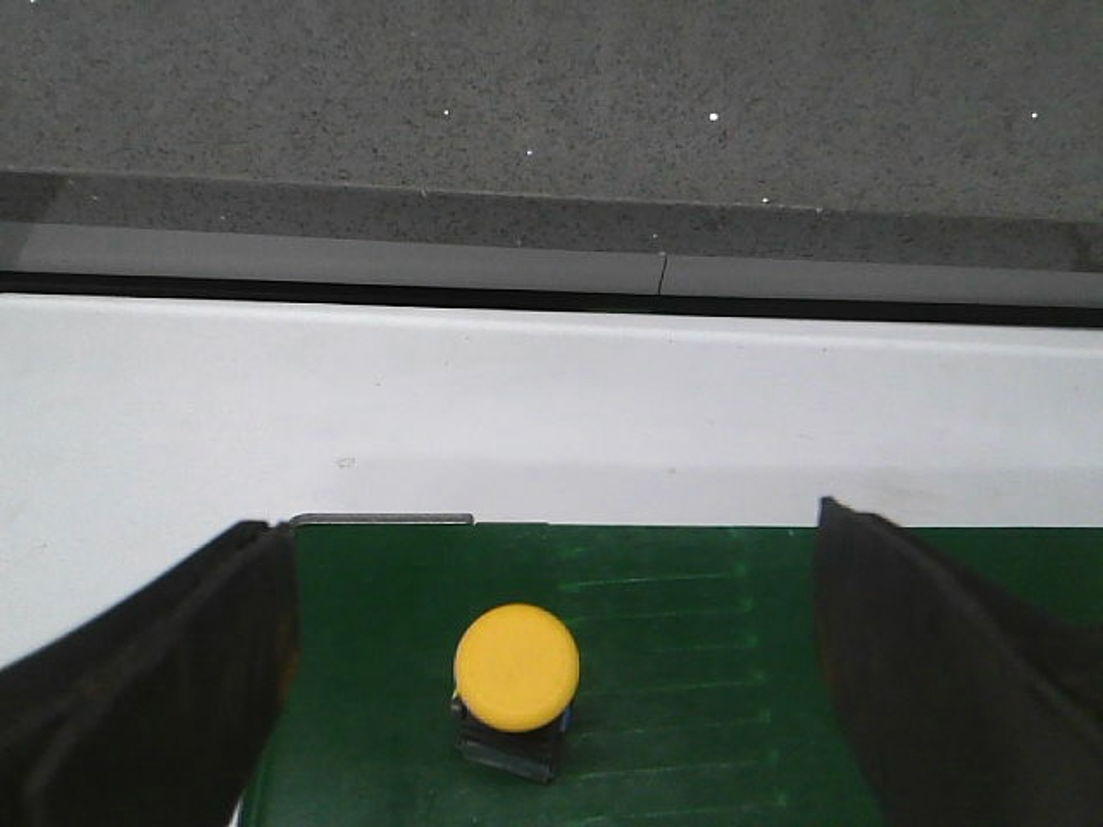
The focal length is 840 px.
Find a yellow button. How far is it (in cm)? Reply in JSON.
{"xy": [519, 653], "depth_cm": 27.2}
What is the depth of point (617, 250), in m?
0.493
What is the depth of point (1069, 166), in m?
0.493
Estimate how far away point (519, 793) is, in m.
0.307
